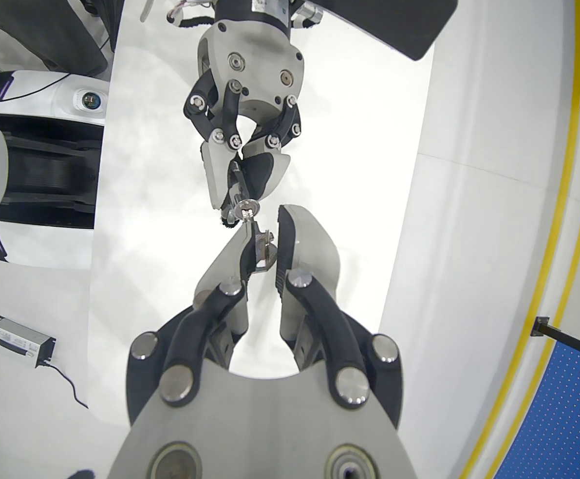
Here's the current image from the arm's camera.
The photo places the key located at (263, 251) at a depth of 11.6 cm.
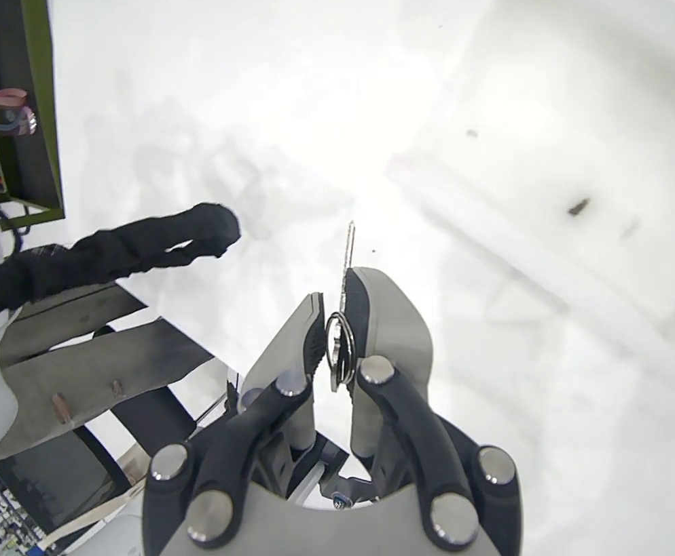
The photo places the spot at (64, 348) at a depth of 71.5 cm.
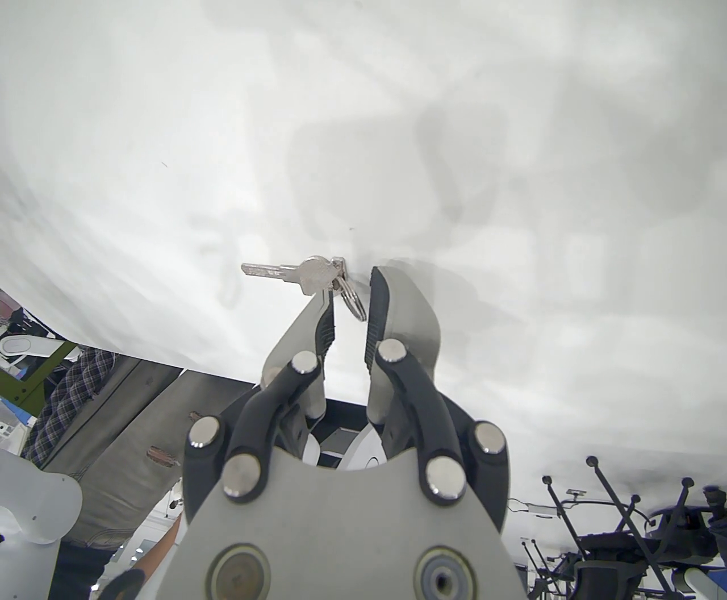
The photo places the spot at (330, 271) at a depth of 13.3 cm.
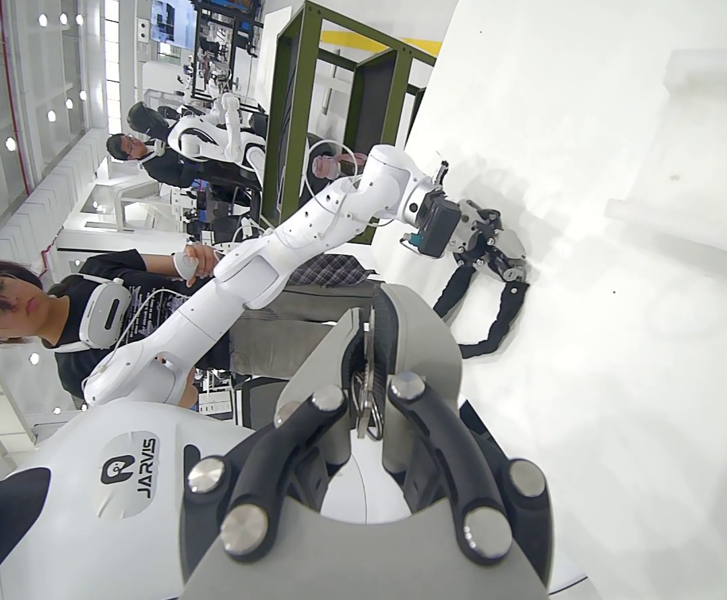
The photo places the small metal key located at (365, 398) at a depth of 11.4 cm.
